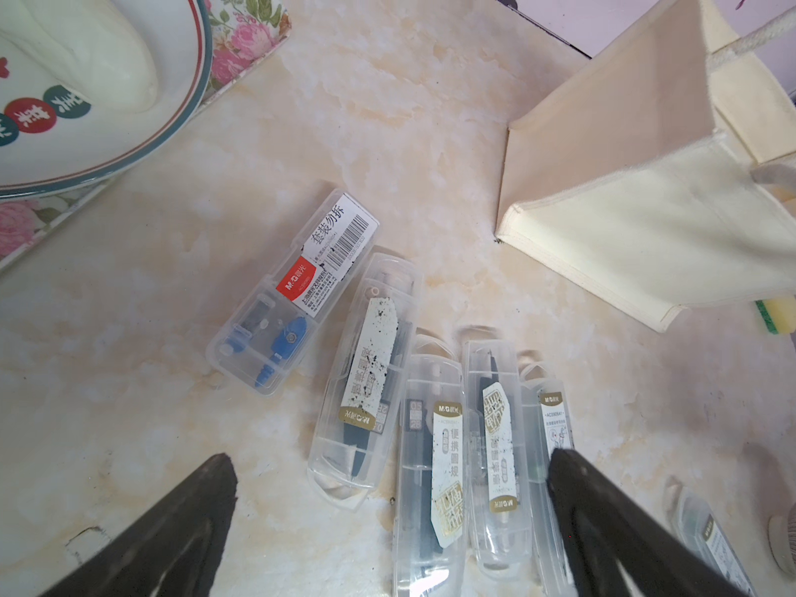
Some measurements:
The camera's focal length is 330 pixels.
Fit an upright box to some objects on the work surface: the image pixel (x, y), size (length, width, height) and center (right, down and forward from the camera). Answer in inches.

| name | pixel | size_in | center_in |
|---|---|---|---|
| clear plastic pen case | [354, 431] | [5.5, 1.7, 0.8] | [-0.7, 1.5, 8.0] |
| clear plastic pen case | [498, 509] | [5.5, 1.8, 0.7] | [2.4, 3.8, 9.1] |

